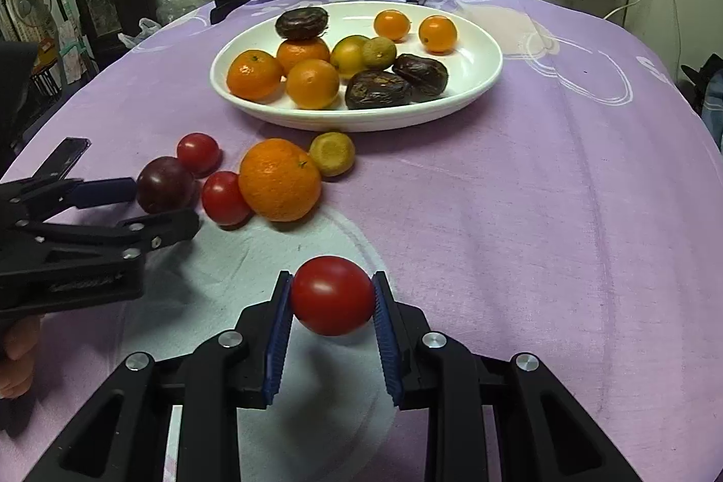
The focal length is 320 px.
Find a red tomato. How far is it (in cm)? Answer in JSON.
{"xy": [332, 295], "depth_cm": 10.2}
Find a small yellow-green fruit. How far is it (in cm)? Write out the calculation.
Position in the image: (332, 153)
Opposite edges: (322, 133), (344, 174)
Apparent size = √((344 − 322)² + (174 − 133)²) = 47 px
True size ≈ 2.7 cm
Distance = focal length × true size ÷ apparent size = 320 × 2.7 ÷ 47 = 18.4 cm
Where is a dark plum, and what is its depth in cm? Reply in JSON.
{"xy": [164, 184], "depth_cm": 16.7}
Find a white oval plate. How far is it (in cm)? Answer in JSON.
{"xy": [480, 89], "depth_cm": 17.6}
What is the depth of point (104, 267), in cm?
9.3
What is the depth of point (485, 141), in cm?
19.6
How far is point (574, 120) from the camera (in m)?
0.195
